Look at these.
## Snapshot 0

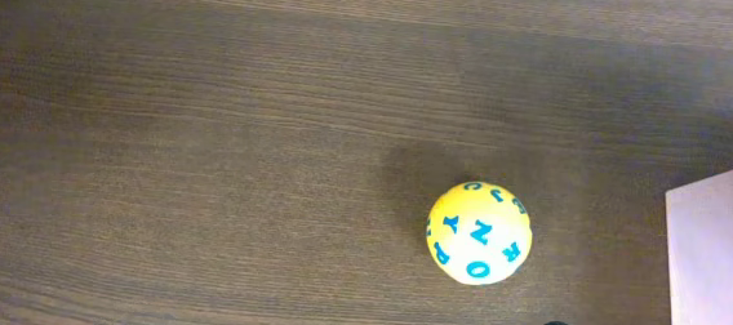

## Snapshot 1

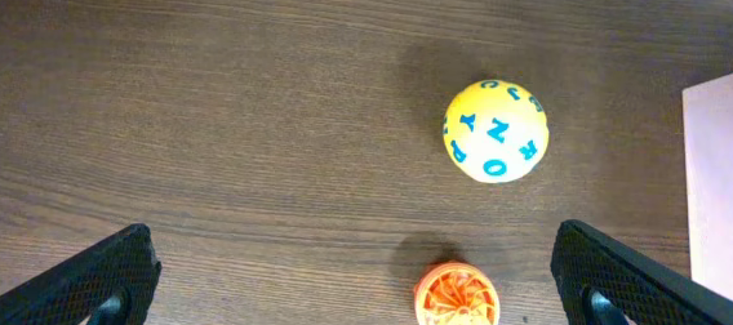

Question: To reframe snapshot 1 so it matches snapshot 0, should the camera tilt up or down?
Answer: up

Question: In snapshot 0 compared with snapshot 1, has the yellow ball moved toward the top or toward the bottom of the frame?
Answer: toward the bottom

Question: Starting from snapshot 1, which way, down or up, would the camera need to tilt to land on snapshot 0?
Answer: up

